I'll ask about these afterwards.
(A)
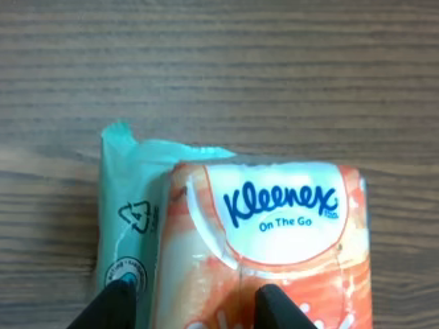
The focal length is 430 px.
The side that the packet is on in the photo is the left.
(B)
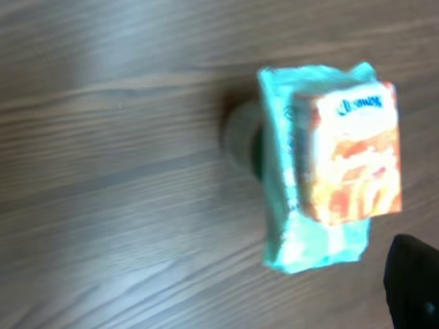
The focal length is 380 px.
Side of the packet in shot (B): right.
